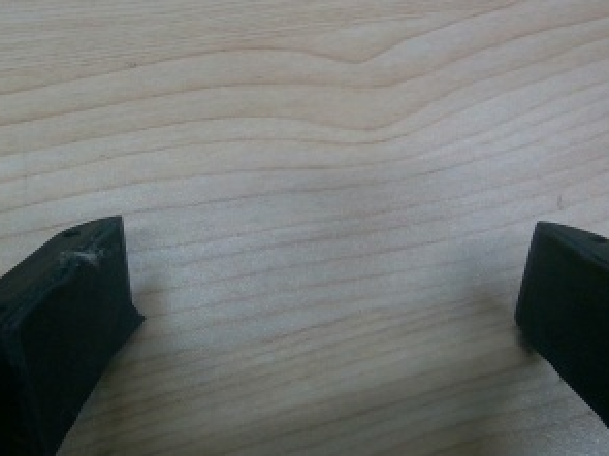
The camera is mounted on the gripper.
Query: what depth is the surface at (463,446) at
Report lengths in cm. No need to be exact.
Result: Depth: 9 centimetres.
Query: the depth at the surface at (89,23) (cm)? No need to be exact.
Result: It's about 14 centimetres away.
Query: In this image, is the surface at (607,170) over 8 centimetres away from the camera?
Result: Yes
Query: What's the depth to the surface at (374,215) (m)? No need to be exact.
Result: Its depth is about 0.11 metres.
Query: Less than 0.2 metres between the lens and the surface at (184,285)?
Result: Yes
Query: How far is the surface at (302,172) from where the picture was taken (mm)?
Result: Around 116 millimetres.
